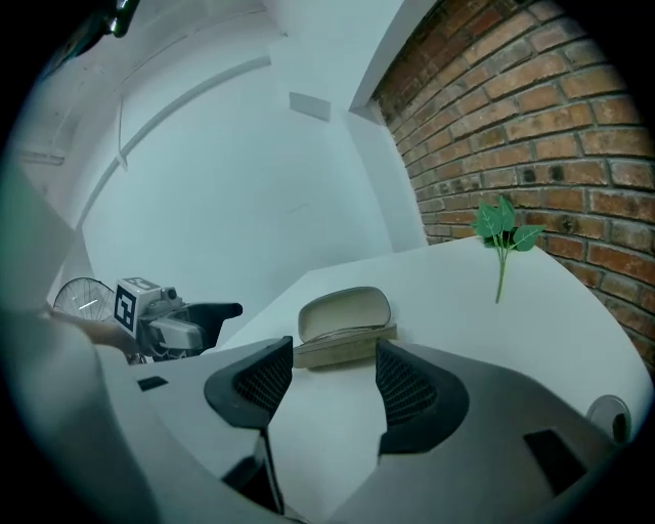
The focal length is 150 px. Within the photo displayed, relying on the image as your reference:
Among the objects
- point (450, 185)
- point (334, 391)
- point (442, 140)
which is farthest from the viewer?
point (450, 185)

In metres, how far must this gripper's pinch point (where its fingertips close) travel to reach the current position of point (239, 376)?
0.07

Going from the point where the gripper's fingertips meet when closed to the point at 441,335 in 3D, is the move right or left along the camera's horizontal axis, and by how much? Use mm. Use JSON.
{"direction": "right", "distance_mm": 162}

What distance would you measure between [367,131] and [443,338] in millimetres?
846

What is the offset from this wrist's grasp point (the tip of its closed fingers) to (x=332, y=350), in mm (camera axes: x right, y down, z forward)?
(10, 57, 71)

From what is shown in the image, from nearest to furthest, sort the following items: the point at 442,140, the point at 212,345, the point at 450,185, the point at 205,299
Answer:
the point at 212,345 → the point at 442,140 → the point at 450,185 → the point at 205,299

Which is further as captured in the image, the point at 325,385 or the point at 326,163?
the point at 326,163

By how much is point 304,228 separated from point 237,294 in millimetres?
553

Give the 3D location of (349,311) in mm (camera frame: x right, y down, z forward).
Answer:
(34, 86, 262)

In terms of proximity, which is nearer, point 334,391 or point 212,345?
point 334,391

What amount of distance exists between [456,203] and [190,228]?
1.32m

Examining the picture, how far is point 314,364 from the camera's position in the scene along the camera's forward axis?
18.4 centimetres

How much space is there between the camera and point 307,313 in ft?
0.93

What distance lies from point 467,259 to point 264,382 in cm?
43.1

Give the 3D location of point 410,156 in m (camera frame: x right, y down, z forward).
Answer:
(0.363, -0.478, 0.564)

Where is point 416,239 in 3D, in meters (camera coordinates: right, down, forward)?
(0.447, -0.117, 0.737)

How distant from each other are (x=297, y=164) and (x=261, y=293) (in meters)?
0.74

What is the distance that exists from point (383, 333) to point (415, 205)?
73.5 cm

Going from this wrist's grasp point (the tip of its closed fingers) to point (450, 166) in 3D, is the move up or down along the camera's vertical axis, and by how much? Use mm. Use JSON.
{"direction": "up", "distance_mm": 396}

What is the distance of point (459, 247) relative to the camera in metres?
0.36

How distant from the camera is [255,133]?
0.65 metres

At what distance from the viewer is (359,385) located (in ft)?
0.53

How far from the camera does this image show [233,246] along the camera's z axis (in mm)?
769

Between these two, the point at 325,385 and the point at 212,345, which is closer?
the point at 325,385

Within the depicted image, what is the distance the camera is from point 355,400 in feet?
0.47

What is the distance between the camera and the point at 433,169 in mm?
491

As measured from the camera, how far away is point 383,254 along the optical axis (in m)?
0.85
